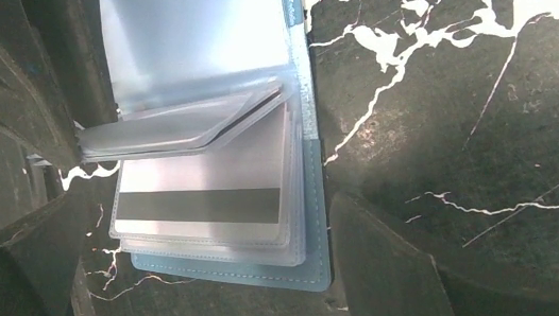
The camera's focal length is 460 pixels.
Q1. The point at (244, 295) and the point at (549, 91): which one is nearer to the camera?
A1. The point at (549, 91)

Q2. Less than 0.06 metres from the camera: is that where the point at (51, 242) is?
A2. No

Q3. The point at (57, 99) is how far from the camera in m?
A3. 0.137 metres

Q4. Estimate the true distance between the point at (331, 295) and the point at (244, 295). [m]
A4. 0.039 metres

Q5. What's the camera's distance to the point at (463, 213) in m?
A5. 0.159 metres

Q6. Determine whether the point at (88, 117) is located at a distance greater than 0.1 metres from the camera.
A6. Yes

Q7. how far away is the point at (331, 295) from the camera in this shot
[m]
A7. 0.182 metres

